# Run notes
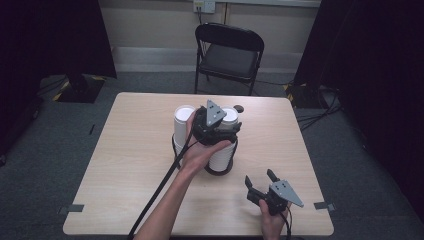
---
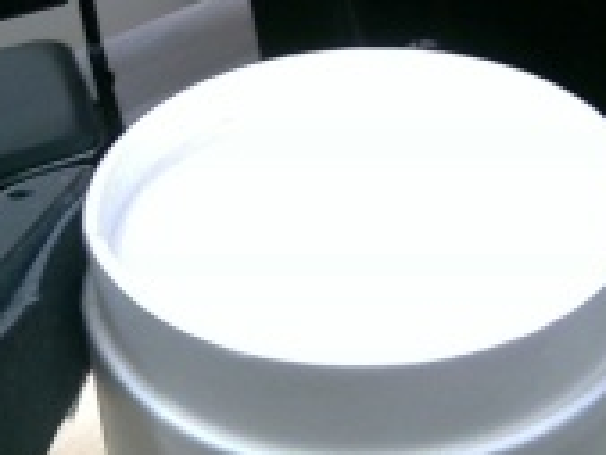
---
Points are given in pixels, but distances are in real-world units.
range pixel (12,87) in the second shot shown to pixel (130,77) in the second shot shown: 54.7 centimetres.
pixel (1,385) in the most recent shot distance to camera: 7.5 centimetres.
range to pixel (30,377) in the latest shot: 8.0 centimetres.
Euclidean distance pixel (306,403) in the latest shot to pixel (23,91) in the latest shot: 116.6 centimetres.
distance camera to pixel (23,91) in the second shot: 113.8 centimetres.
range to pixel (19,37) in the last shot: 145.4 centimetres.
